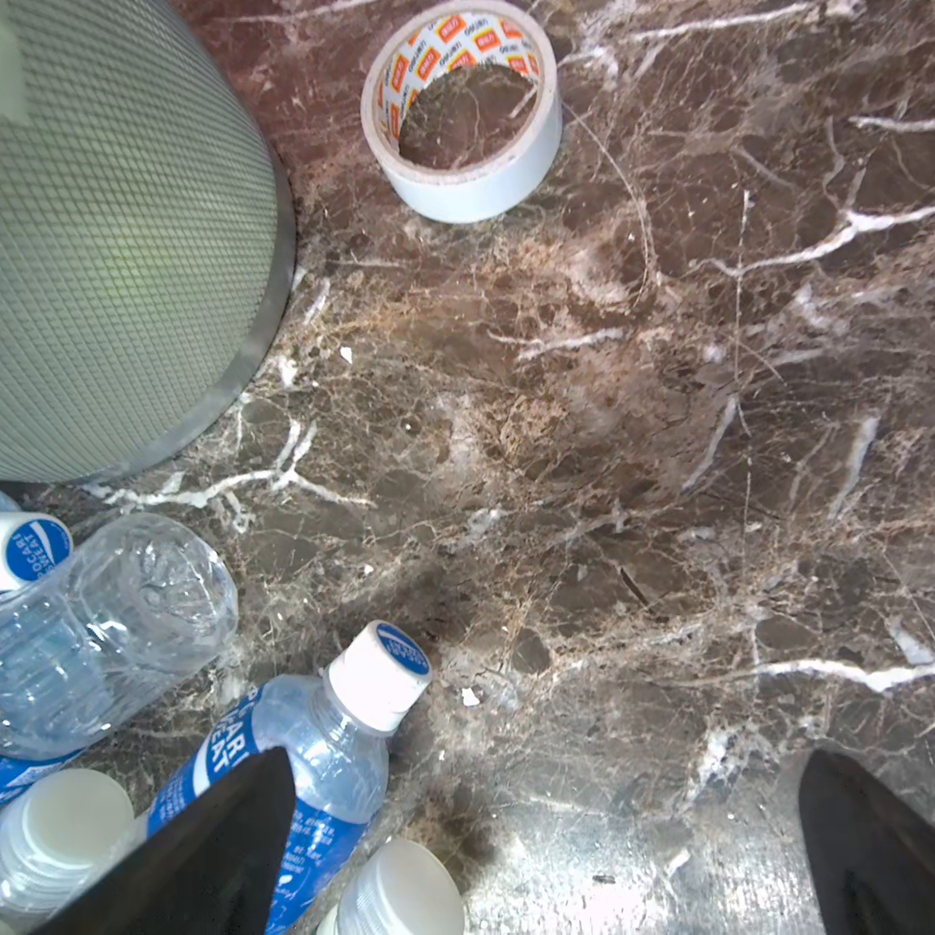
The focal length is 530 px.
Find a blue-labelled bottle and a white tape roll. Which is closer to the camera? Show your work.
Blue-labelled bottle: pixel (333, 718), depth ≈ 17.6 cm
White tape roll: pixel (467, 33), depth ≈ 25.1 cm
Compare the depths: 17.6 < 25.1
Closer: blue-labelled bottle
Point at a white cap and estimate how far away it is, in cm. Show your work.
Position in the image: (379, 673)
Endpoints: (346, 648), (413, 703)
Span in pixels = √((413 − 346)² + (703 − 648)²) = 87 px
Real span ≈ 2.9 cm
Distance from the camera = focal length × real span / span in pixels = 530 × 2.9 / 87 = 17.7 cm
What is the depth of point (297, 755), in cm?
16.6
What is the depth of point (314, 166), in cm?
27.2
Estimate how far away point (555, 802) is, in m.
0.20
